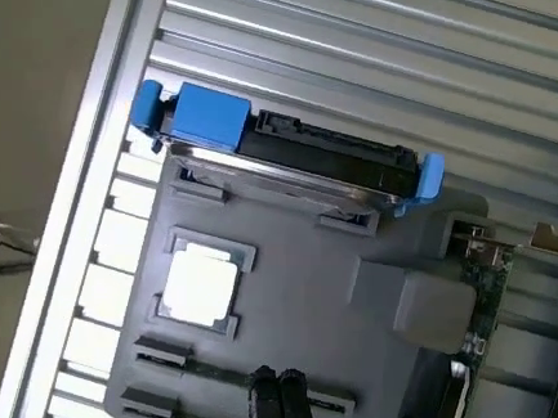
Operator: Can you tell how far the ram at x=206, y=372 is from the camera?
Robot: about 0.319m
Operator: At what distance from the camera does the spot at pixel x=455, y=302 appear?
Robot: about 0.201m
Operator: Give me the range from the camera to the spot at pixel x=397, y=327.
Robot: about 0.202m
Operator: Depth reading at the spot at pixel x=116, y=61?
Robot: about 0.351m
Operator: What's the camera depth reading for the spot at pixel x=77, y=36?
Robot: about 1.188m
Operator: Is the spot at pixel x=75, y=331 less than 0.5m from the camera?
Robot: yep
